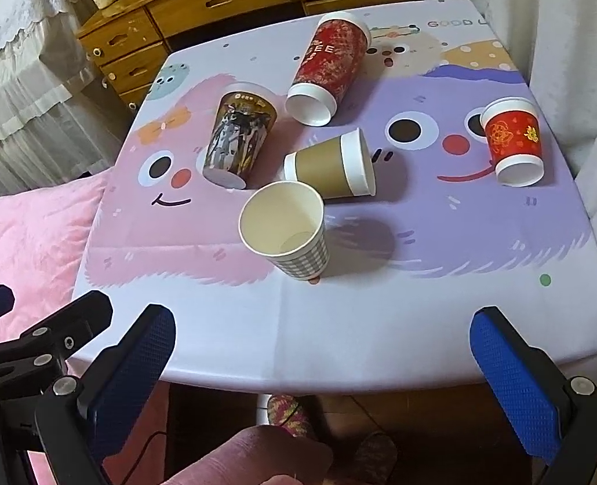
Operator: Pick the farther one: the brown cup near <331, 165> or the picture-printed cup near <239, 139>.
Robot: The picture-printed cup.
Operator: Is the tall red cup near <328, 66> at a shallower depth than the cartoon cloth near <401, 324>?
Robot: No.
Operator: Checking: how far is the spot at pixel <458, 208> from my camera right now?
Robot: 34.7 centimeters.
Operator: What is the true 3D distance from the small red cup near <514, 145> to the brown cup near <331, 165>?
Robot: 19.0 centimeters.
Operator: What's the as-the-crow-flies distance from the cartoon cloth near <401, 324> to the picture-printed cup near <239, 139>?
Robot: 27.1 centimeters.
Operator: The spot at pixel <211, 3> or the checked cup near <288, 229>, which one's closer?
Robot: The checked cup near <288, 229>.
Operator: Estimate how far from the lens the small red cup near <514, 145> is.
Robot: 30.0 centimeters.
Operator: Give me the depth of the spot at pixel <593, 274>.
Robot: 26.6 centimeters.
